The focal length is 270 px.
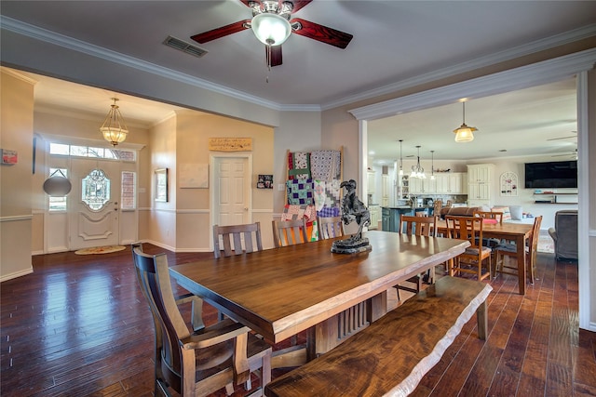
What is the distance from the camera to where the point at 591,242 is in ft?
7.64

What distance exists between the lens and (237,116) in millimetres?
3811

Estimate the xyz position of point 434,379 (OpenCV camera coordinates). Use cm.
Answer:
(89, 119, 175)

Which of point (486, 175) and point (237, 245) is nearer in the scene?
point (237, 245)

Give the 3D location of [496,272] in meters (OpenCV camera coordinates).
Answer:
(2.92, 1.09, 3.91)

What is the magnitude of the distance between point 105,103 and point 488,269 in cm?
697

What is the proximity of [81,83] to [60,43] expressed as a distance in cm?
35

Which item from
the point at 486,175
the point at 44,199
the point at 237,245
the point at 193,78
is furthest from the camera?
the point at 486,175

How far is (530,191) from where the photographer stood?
29.4ft

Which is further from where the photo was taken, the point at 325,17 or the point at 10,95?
the point at 10,95

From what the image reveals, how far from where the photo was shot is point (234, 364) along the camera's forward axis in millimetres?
1174

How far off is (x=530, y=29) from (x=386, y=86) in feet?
4.85

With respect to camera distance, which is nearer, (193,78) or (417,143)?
(193,78)

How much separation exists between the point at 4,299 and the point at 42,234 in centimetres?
282

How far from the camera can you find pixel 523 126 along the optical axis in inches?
213

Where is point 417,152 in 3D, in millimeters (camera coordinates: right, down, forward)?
(3777, -1440, 8406)

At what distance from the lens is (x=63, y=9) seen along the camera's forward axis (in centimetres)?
210

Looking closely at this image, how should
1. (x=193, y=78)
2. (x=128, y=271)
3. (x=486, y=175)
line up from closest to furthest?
1. (x=193, y=78)
2. (x=128, y=271)
3. (x=486, y=175)

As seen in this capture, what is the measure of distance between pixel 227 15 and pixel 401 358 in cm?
263

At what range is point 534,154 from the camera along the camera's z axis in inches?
342

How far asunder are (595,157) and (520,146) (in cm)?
634

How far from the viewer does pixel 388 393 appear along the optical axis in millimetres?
1016

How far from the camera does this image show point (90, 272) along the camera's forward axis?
160 inches
